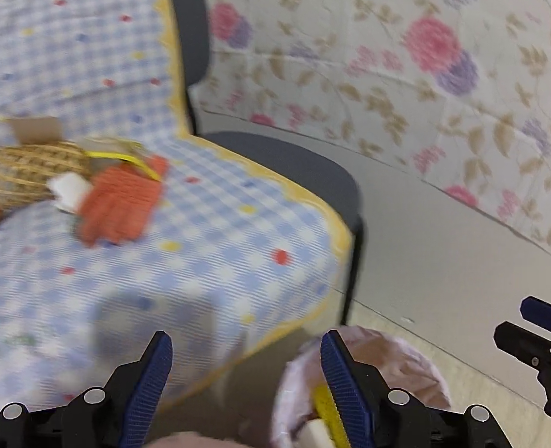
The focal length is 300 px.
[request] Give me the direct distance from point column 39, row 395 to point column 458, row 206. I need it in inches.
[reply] It's about 27.0in.
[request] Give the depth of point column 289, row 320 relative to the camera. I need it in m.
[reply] About 0.287m.
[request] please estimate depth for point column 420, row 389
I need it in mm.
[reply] Estimated at 375mm.
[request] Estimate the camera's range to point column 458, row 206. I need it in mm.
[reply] 529mm.
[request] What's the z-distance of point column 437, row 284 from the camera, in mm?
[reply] Point column 437, row 284 sits about 629mm away.
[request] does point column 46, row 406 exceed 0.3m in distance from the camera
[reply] Nope
